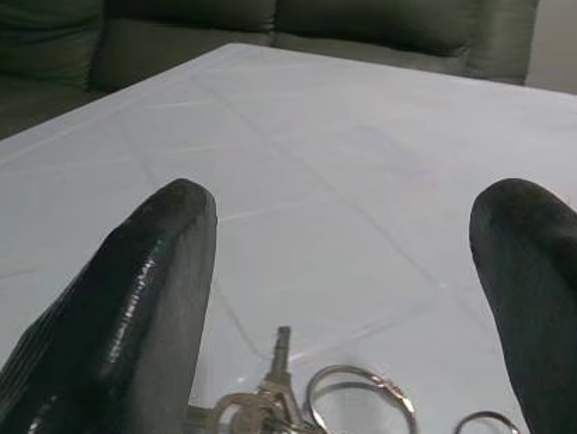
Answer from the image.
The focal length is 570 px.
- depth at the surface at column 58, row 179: 0.351m
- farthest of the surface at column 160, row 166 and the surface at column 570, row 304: the surface at column 160, row 166
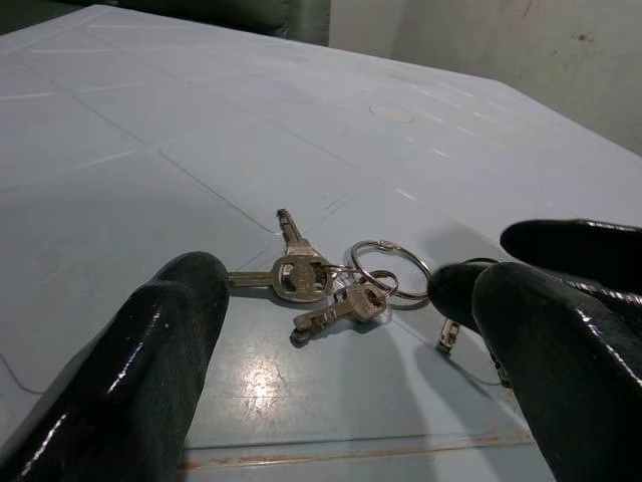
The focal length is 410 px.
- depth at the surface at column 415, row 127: 0.418m
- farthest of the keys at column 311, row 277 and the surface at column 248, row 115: the surface at column 248, row 115
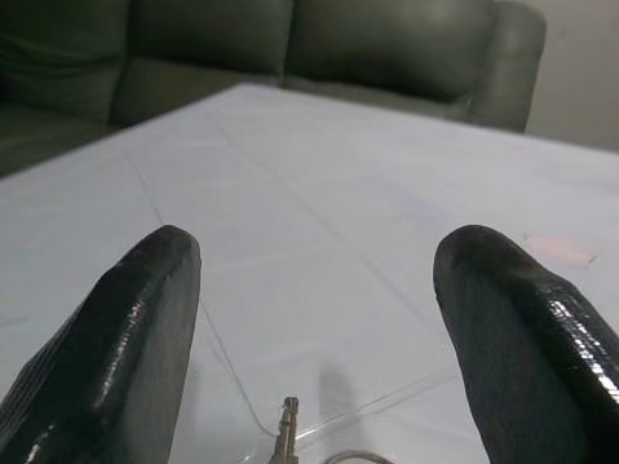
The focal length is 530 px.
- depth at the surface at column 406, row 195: 0.456m
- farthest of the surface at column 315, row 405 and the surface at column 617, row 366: the surface at column 315, row 405
